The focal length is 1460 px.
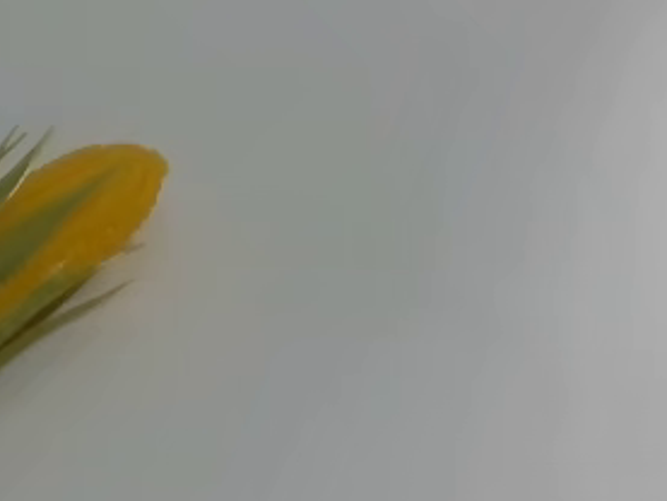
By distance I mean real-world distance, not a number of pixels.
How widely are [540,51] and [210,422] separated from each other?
0.204 m

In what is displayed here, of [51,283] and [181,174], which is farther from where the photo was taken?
[181,174]

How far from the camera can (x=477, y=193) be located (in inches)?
20.09

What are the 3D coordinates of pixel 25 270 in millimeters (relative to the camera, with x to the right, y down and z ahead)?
(-91, 6, 427)

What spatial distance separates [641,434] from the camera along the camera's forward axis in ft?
1.498

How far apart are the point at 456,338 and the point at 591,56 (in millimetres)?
143

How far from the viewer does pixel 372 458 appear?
442 millimetres

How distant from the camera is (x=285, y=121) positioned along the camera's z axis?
524mm

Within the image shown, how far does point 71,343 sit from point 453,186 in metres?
0.145

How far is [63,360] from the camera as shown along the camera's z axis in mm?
454

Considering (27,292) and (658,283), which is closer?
(27,292)

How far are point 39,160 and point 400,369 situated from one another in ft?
0.480

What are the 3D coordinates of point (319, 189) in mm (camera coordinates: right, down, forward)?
(-5, -21, 506)

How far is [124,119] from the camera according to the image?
518 mm

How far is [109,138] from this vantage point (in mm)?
512

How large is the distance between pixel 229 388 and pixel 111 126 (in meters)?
0.117

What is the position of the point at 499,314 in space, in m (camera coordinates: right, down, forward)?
(0.053, 0.020, 0.480)

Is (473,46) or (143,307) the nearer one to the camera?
(143,307)

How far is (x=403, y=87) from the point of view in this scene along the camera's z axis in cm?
53.9

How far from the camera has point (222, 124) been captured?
0.521 metres
